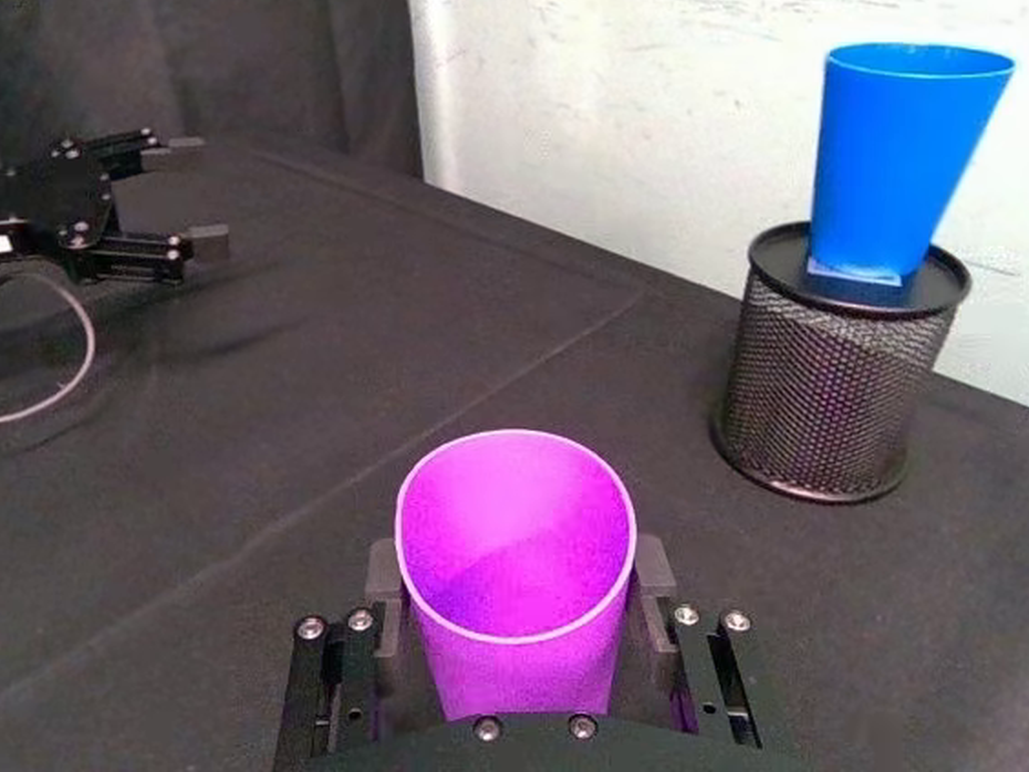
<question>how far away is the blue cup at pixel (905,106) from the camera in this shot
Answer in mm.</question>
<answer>250mm.</answer>
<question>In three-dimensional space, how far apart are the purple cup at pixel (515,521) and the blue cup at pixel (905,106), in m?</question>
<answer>0.20m.</answer>
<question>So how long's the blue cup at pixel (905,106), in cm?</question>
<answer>9cm.</answer>
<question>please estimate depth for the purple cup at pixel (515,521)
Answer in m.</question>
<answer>0.17m.</answer>
